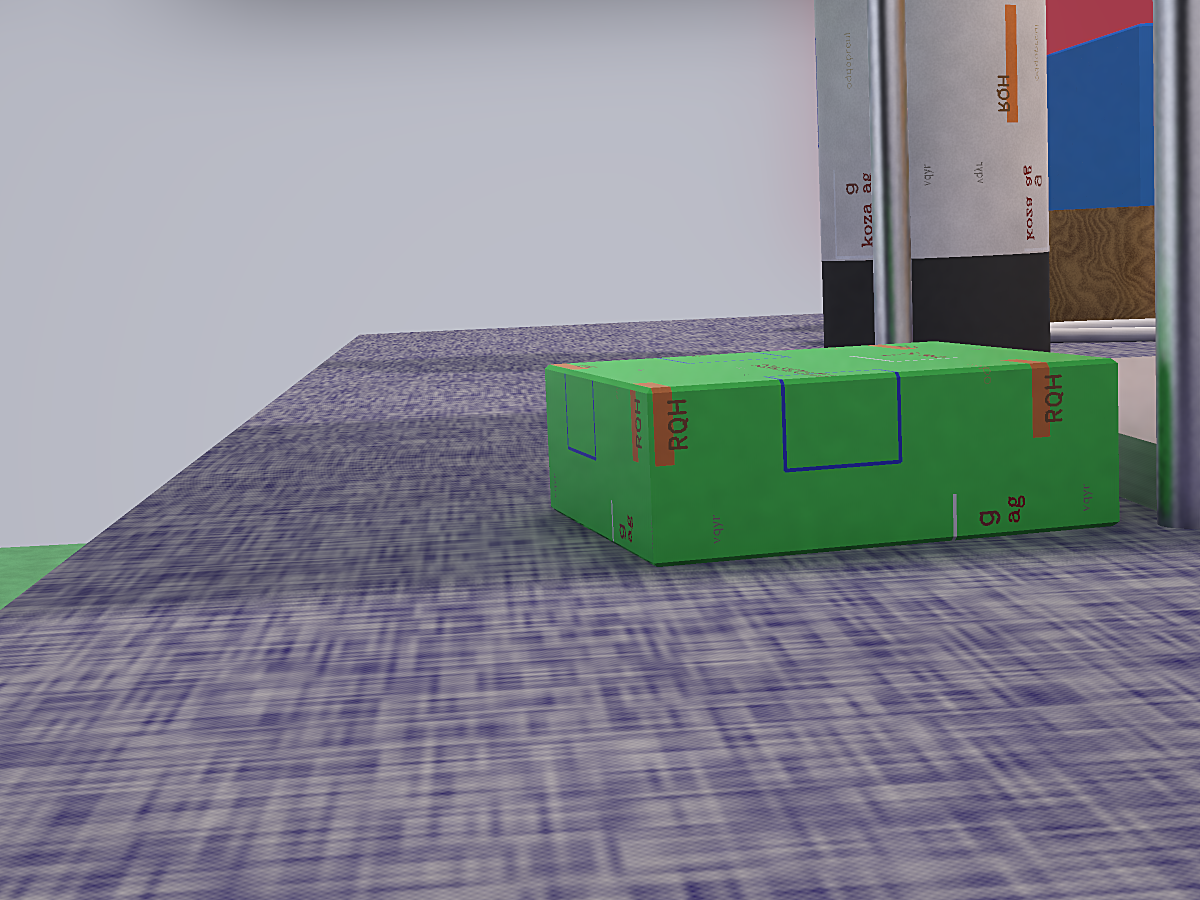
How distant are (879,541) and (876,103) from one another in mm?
240

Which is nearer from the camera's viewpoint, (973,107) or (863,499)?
(863,499)

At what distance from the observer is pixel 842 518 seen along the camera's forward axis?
29.3 centimetres

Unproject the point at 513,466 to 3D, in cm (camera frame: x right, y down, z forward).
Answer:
(-2.0, 0.4, 42.6)

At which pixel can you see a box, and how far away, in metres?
(832, 448), 0.292 metres

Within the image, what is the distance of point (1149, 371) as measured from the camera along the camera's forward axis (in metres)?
0.471

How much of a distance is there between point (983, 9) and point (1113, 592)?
456 millimetres

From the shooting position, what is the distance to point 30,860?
6.24 inches

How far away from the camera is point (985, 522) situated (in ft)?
0.985

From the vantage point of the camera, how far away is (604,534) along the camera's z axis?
0.314m

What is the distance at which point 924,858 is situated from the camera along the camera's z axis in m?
0.149

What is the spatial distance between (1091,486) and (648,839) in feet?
0.554

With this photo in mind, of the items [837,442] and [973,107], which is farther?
[973,107]

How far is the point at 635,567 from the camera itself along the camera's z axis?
28.8 centimetres

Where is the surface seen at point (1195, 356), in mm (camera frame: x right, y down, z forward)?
(97, -15, 298)

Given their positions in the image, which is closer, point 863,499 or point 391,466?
point 863,499

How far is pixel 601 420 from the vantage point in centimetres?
31.1

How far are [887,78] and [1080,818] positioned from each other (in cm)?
37.3
